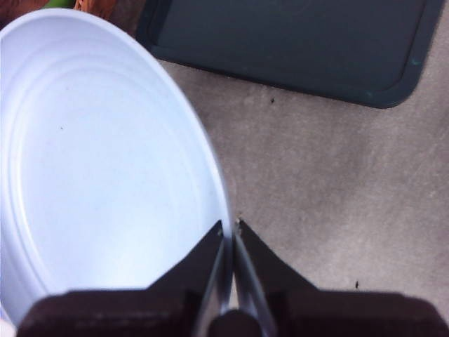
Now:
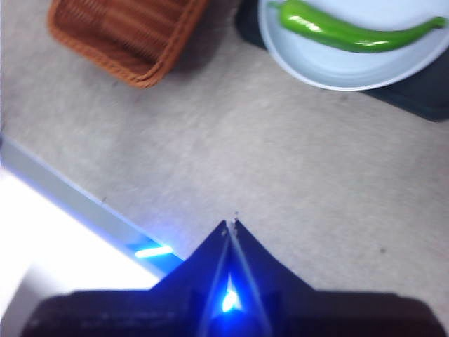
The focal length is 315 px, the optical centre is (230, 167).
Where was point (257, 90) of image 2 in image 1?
hidden
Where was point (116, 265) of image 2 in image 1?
out of view
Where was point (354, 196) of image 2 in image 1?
[307, 217]
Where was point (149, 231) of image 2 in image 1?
hidden
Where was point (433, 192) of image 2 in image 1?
[402, 196]
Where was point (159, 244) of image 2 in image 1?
hidden
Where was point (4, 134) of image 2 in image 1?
out of view
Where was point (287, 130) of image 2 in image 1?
[214, 150]
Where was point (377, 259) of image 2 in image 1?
hidden
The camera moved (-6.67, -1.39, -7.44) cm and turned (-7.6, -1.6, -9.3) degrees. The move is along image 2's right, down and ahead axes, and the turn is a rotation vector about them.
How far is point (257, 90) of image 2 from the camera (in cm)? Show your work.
Same point in image 1: hidden, so can't triangulate
Depth ≈ 38.0 cm
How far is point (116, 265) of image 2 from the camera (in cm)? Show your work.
Same point in image 1: out of view, so can't triangulate
Depth ≈ 41.9 cm
